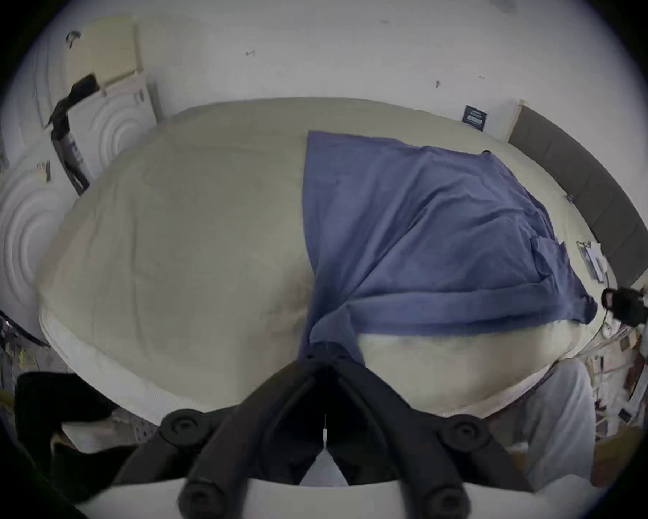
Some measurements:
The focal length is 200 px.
> Give me the range from the camera to the spot at pixel (x=149, y=253). Measure in cm. No need to be exact.
22
> How distant is the spot at pixel (x=309, y=94) from the spot at pixel (x=196, y=273), in cm? No need to be exact.
106
> Straight-line distance, the spot at pixel (x=213, y=200) to the spot at pixel (x=375, y=96), in cm? No need to be exact.
103
> Could you figure out which of the spot at pixel (x=324, y=124) and the spot at pixel (x=309, y=94) is farther away?
spot at pixel (x=309, y=94)
> Say the depth of the spot at pixel (x=225, y=321). Measure in cm. No need to be exact.
18
